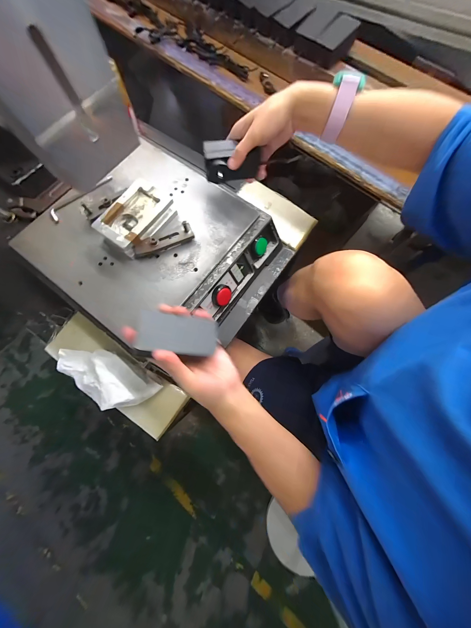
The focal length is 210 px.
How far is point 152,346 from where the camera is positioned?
229mm

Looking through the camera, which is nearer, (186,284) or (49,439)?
(186,284)

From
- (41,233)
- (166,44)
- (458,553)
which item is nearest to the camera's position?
(458,553)

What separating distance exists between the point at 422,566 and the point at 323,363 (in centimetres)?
45.7

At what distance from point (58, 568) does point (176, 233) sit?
4.418 ft

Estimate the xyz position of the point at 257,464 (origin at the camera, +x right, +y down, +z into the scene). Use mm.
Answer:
(31, 212, 296)

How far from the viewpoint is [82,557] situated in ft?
2.740

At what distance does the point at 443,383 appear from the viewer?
0.572ft

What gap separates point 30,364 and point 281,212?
131.9 cm

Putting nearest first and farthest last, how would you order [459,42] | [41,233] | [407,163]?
[407,163]
[41,233]
[459,42]

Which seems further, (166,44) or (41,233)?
(166,44)

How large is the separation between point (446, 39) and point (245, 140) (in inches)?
23.03

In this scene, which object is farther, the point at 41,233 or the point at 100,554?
the point at 100,554

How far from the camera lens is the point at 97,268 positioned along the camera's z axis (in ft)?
1.287

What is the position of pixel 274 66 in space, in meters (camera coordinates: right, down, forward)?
(0.098, -0.624, 0.532)

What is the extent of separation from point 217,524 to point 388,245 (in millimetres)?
1670

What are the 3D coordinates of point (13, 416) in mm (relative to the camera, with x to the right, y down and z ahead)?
(-991, 457, 941)

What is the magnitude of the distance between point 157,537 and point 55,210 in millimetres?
1202

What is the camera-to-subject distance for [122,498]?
90.1cm

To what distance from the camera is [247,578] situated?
89.7 cm

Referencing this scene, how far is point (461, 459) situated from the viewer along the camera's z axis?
0.147 metres

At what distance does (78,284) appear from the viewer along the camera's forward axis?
38.1 cm

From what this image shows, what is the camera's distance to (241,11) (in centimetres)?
49.2
